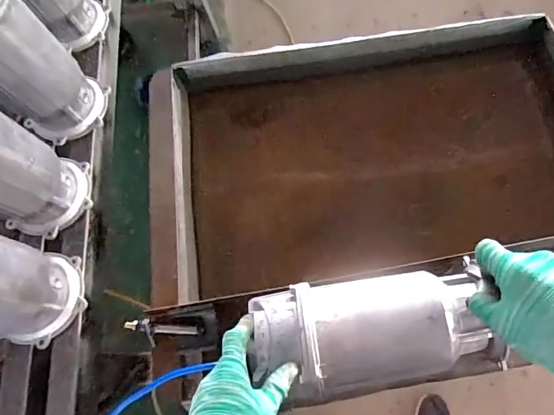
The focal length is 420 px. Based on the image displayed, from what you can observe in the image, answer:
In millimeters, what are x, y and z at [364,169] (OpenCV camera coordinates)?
(191, -82, 878)

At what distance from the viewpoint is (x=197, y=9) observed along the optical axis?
1663 mm

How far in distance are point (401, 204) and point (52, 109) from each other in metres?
0.642

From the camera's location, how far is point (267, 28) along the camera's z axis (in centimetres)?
181.1

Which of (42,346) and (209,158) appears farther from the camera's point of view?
(209,158)

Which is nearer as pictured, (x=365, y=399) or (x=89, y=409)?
(x=89, y=409)

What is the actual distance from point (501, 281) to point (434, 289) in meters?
0.150

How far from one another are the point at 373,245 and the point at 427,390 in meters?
0.672

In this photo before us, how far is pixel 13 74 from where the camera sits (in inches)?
24.59

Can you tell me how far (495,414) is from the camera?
1.213 meters

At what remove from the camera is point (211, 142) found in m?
0.825

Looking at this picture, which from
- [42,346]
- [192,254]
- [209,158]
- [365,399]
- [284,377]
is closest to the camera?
[284,377]

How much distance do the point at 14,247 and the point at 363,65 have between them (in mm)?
647

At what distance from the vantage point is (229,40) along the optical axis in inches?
72.05

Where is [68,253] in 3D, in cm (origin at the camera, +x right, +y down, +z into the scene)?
(-30.3, 6.9, 68.6)

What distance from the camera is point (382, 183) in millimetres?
877

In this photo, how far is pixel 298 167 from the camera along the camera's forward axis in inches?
34.02

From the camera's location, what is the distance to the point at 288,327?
46.9 centimetres

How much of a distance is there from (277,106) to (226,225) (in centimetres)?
25.3

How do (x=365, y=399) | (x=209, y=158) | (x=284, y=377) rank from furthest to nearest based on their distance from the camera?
(x=365, y=399), (x=209, y=158), (x=284, y=377)

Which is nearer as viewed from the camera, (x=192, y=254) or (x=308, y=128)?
(x=192, y=254)

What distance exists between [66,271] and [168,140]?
0.251m

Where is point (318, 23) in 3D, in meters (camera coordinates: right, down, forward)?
(0.197, -0.823, 1.872)
